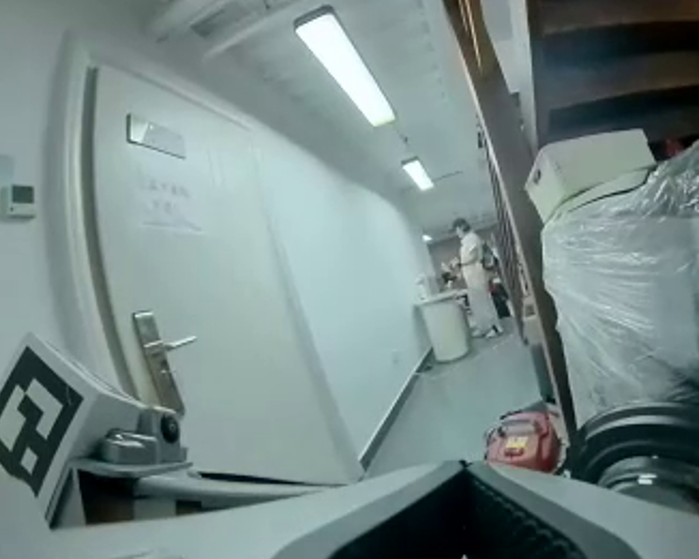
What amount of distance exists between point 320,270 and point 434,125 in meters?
2.09

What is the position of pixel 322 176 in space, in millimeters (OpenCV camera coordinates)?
(-224, -782, 2552)

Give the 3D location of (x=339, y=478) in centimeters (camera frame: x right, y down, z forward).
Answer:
(-10.7, 102.8, 157.0)

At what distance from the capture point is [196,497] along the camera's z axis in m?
0.12

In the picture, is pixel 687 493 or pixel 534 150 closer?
pixel 687 493

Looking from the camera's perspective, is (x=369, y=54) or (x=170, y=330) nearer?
(x=170, y=330)

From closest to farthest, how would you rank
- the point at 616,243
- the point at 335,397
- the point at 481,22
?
the point at 616,243 → the point at 481,22 → the point at 335,397

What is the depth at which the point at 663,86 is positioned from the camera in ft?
2.36

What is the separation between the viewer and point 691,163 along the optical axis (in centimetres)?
28.4

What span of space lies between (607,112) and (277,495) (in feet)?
4.83

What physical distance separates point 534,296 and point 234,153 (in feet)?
5.14

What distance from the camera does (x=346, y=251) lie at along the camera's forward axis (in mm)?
2571

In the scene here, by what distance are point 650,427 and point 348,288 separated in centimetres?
219.3

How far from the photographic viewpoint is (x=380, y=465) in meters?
1.80

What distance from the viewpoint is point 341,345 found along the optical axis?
208.0 cm

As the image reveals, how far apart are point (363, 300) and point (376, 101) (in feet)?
4.76

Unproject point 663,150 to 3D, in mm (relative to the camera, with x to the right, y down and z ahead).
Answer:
(1182, -574, 847)

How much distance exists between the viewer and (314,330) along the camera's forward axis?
185.8cm

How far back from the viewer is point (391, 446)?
1.99 meters

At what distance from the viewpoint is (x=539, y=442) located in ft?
2.46

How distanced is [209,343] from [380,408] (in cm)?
146.4

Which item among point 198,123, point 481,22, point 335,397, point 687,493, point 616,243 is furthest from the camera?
point 335,397

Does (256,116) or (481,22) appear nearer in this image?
(481,22)
